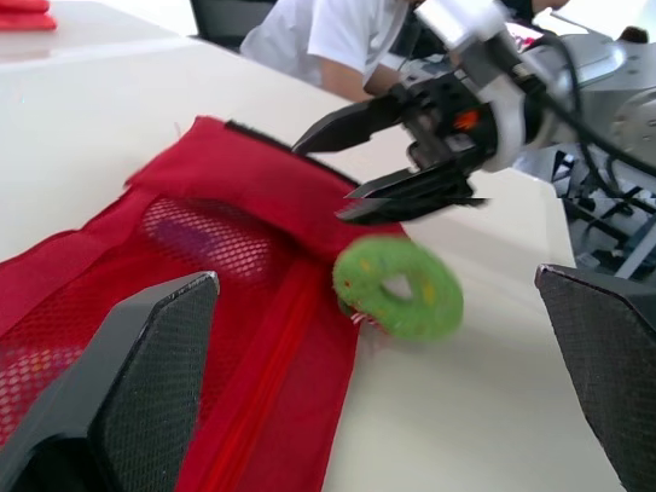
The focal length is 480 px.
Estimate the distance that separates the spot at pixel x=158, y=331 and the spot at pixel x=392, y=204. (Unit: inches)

About 8.1 inches apart.

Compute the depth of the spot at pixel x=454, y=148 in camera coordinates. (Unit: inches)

The camera is 10.5 inches from the spot at pixel x=454, y=148.

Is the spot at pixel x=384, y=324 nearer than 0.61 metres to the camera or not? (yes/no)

yes

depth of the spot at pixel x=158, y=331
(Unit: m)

The spot at pixel x=158, y=331 sits about 0.073 metres away.

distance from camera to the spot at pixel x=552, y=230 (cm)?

Estimated at 49.6 centimetres.

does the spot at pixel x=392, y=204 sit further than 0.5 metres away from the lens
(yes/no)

no

